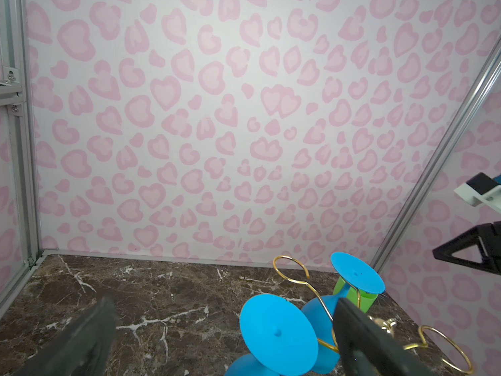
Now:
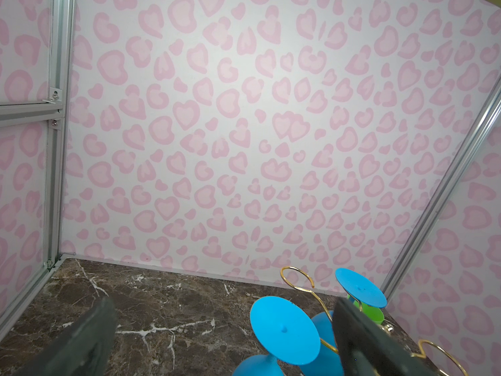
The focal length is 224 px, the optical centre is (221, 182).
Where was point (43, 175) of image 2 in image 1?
[10, 168]
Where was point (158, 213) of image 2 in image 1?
[143, 202]
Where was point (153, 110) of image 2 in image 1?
[128, 89]
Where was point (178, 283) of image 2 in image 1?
[169, 272]
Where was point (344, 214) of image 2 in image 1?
[337, 191]
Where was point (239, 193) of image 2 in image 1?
[228, 176]
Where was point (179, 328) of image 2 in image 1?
[172, 319]
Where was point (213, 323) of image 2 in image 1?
[207, 310]
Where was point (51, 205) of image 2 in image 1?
[24, 200]
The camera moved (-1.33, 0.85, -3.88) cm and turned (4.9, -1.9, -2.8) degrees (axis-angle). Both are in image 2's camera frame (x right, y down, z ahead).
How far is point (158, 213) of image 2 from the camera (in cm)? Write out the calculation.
Match in image 1: (143, 202)
Lens distortion: small
With the camera's turn undone = (143, 202) rotated by (-4.9, 1.9, 2.8) degrees = (149, 217)
Parallax in x = 149 - 158 = -9 px, too small to triangulate
Depth by eye ~ 68.2 cm
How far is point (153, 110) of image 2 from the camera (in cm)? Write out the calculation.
Match in image 1: (128, 89)
Lens distortion: small, but non-square pixels can throw off triangulation
Depth by eye ~ 59.4 cm
